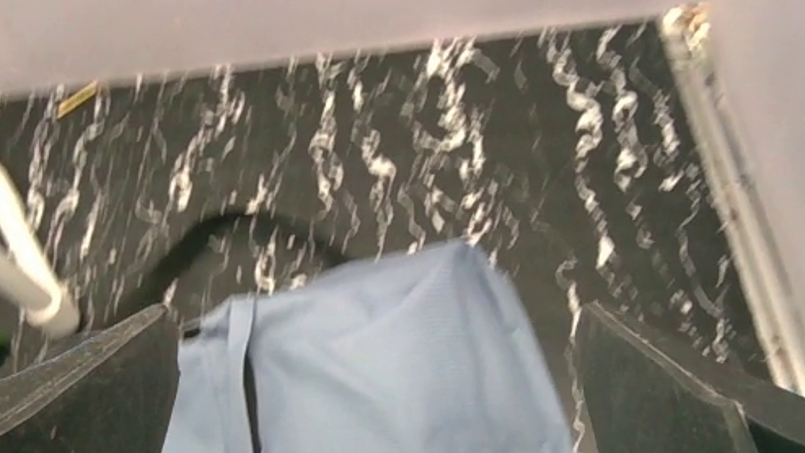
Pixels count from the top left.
State the distance between the gripper fingertips and the bag located at (398, 448). Roughly is fine. The distance from the fingertips to the bag located at (398, 448) is 30 centimetres.
